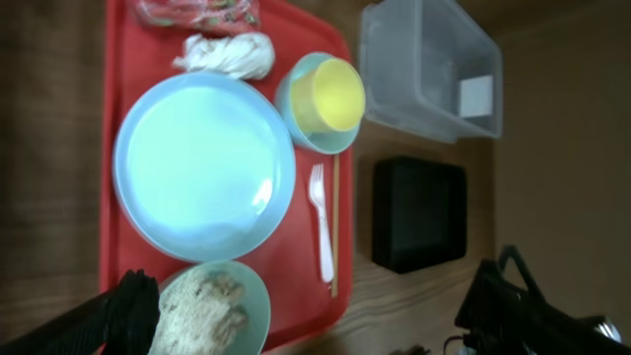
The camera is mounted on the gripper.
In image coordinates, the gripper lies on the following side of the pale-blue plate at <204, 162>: right.
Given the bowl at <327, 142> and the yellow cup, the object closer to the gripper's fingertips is the yellow cup.
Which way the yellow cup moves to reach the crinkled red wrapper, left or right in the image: left.
